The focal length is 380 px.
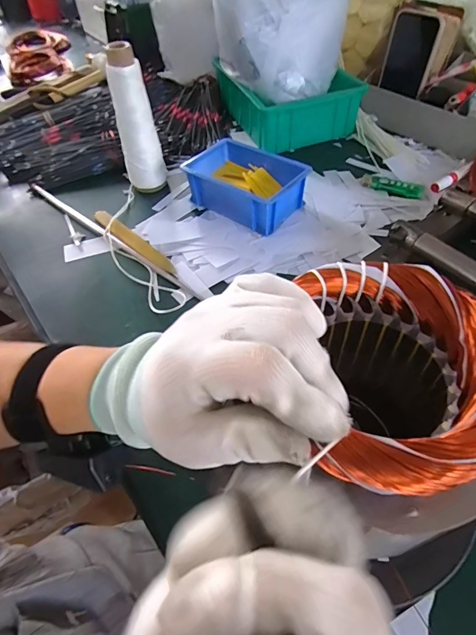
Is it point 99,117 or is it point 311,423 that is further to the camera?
point 99,117

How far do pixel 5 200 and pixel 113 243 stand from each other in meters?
0.231

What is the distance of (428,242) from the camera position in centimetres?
38.2

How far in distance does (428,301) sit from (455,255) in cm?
19.8

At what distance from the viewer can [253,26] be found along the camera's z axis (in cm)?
51.7

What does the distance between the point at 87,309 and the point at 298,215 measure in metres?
0.292

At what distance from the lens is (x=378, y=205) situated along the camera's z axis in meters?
0.510

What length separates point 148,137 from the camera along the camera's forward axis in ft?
1.669

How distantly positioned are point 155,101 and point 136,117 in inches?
10.90

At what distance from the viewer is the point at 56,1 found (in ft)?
3.585

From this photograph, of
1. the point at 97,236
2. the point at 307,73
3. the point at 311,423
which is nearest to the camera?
the point at 311,423

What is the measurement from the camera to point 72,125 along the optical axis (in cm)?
63.9

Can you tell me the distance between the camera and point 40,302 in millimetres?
437

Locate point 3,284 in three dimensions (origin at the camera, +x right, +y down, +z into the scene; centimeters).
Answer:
(-100.0, -13.8, 160.2)

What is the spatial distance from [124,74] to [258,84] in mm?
206

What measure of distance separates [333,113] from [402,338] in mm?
485

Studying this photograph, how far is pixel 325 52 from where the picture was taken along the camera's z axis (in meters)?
0.582

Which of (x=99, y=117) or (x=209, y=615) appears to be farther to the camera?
(x=99, y=117)

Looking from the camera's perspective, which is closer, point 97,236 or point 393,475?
point 393,475

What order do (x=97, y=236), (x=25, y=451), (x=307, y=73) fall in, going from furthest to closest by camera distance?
(x=25, y=451)
(x=307, y=73)
(x=97, y=236)

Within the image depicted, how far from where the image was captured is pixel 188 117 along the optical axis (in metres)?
0.662

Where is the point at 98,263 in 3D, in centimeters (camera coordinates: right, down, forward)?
(-17.4, -6.7, 46.9)

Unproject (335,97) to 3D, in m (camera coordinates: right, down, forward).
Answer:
(0.146, -0.330, 0.565)
